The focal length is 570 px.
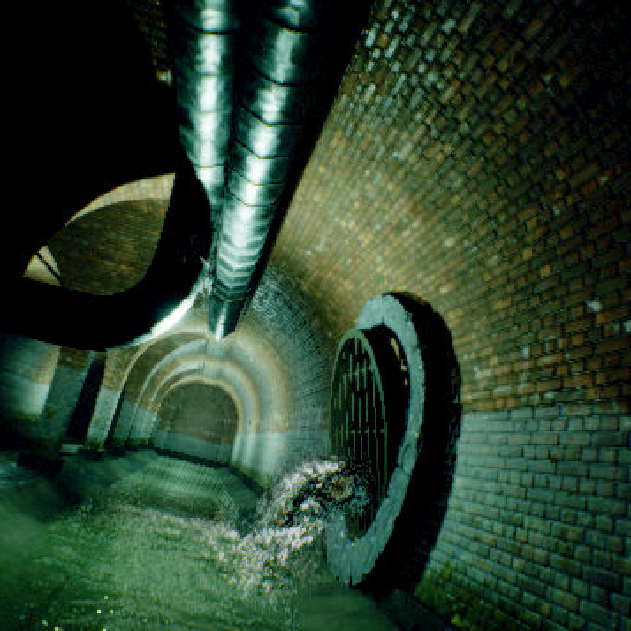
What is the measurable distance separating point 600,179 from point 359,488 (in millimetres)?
4649

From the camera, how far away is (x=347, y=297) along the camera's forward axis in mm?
8640

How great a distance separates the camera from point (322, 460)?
10.1 metres

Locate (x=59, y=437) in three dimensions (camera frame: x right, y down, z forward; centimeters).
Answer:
(-453, 215, 980)

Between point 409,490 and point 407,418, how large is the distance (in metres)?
0.73

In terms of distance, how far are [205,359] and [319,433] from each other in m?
13.0

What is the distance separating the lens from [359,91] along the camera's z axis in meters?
4.97

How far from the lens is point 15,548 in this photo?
5479mm

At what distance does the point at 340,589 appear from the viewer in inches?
248

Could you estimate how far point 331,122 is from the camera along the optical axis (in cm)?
556

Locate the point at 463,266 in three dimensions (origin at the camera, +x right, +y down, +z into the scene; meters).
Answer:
(1.37, -0.47, 5.33)

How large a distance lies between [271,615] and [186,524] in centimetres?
590

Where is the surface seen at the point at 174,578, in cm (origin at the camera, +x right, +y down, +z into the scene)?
(-167, 309, 663)

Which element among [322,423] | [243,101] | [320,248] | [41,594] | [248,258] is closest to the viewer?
[243,101]

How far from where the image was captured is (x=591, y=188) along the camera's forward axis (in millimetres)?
3660

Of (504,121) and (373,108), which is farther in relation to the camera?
(373,108)

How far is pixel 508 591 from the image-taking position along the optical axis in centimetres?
392

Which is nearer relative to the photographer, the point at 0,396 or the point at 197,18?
the point at 197,18

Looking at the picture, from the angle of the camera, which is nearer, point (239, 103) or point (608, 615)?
point (608, 615)

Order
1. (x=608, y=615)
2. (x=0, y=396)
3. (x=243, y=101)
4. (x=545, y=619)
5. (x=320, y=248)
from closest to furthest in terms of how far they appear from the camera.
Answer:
(x=608, y=615)
(x=545, y=619)
(x=243, y=101)
(x=320, y=248)
(x=0, y=396)

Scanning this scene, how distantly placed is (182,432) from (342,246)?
28976 millimetres

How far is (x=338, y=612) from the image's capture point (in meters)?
5.66

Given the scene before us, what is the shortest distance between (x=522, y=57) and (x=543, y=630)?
3.56m
